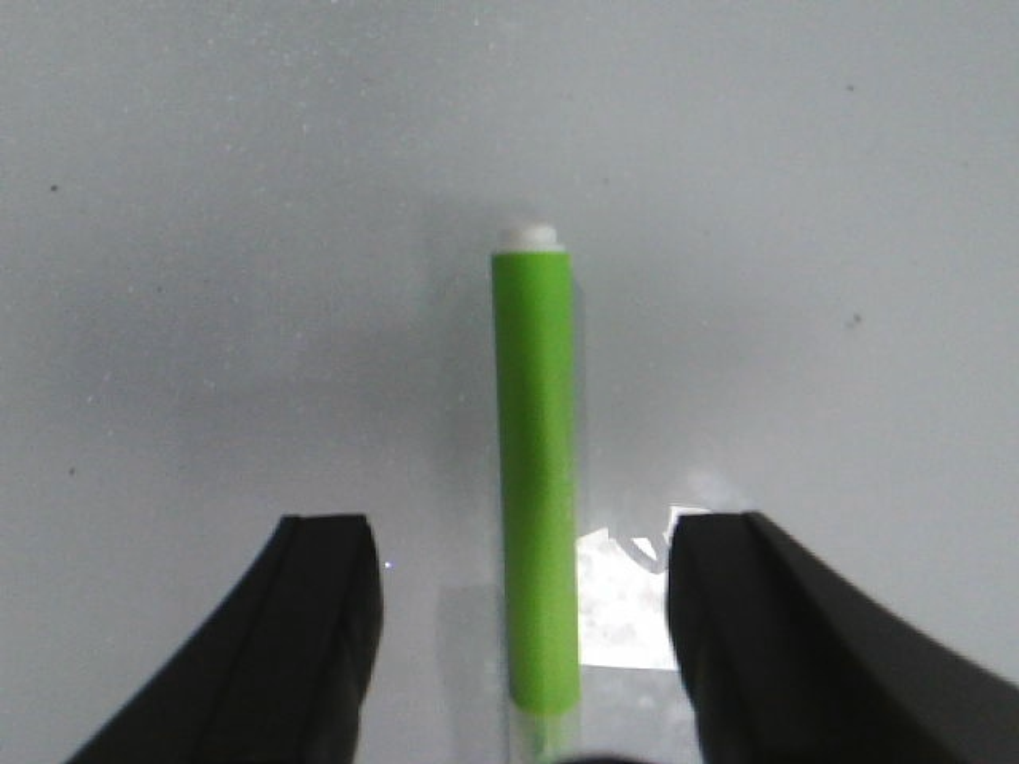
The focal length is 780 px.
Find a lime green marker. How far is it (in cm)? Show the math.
Location: (532, 282)
Endpoints: (531, 226), (539, 718)
Span in pixels = √((539 - 531)² + (718 - 226)²) = 492 px
Physical span ≈ 10.5 cm
Distance = focal length · physical span / span in pixels = 780 · 10.5 / 492 = 16.6 cm
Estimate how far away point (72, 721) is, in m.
0.173
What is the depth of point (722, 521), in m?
0.109
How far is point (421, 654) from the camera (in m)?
0.173
